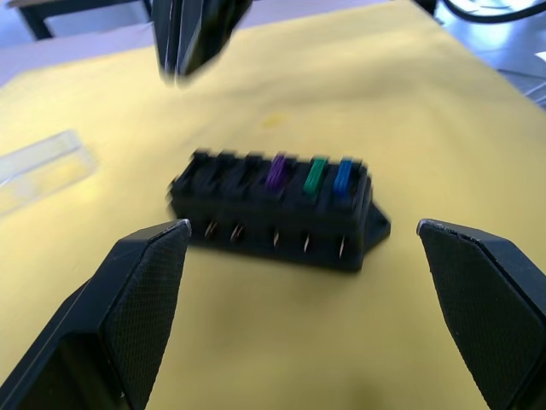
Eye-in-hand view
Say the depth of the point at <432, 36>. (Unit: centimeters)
31
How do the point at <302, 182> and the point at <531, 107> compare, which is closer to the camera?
point at <302, 182>
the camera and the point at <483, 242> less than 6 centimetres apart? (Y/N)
N
